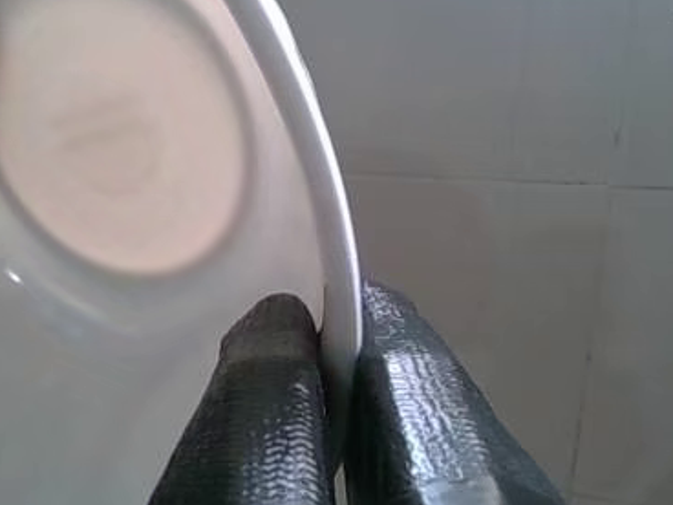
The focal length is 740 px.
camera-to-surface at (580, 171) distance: 38.5 cm.
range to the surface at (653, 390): 44.4 cm.
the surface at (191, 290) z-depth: 15.6 cm.
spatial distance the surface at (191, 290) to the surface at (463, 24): 25.3 cm.
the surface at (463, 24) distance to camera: 36.1 cm.
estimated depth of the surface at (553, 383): 46.6 cm.
